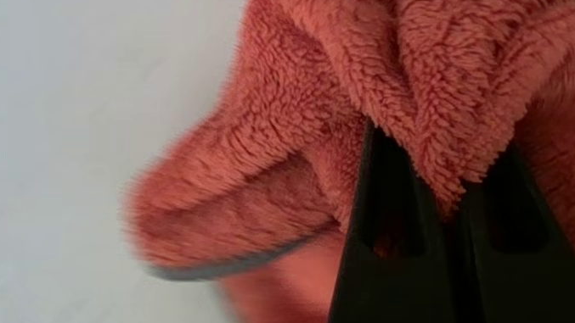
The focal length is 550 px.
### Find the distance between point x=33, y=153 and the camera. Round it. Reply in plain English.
Roughly 8 in.

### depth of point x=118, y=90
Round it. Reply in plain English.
Maybe 7 in.

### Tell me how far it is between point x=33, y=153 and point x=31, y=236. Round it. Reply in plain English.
Straight line: 1 in.

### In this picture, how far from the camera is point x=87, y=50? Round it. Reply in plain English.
The camera is 7 in from point x=87, y=50.

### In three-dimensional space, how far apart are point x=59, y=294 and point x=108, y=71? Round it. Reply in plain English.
Best guess: 3 in.

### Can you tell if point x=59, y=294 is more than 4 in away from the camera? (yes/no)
yes

